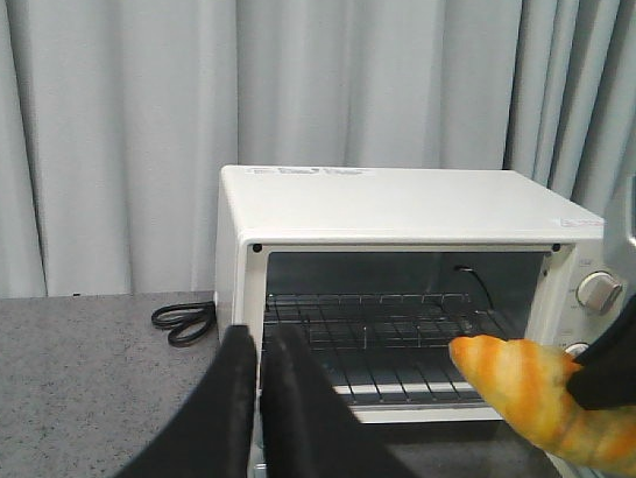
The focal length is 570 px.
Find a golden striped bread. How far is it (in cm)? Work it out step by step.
Pixel: (521, 374)
Endpoints: (522, 435), (577, 365)
Apparent span = sqrt((577 - 522)**2 + (435 - 365)**2) = 89 px
Physical span ~ 5.6 cm
Distance from the camera = focal length * physical span / apparent span = 570 * 5.6 / 89 = 35.9 cm
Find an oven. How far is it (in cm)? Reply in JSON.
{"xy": [386, 264], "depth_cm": 66.6}
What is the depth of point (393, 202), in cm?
55.3
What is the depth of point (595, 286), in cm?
50.1
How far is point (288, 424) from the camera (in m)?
0.079
